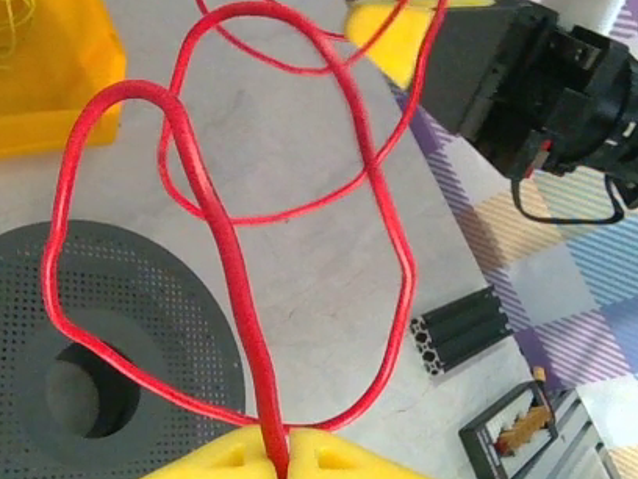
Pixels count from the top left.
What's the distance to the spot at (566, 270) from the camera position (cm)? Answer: 77.2 cm.
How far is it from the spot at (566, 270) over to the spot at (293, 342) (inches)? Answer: 16.2 in.
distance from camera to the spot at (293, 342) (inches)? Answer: 20.7 in.
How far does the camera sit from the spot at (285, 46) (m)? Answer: 0.665 m.
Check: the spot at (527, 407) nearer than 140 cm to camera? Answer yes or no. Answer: Yes.
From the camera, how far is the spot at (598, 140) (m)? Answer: 0.283 m.
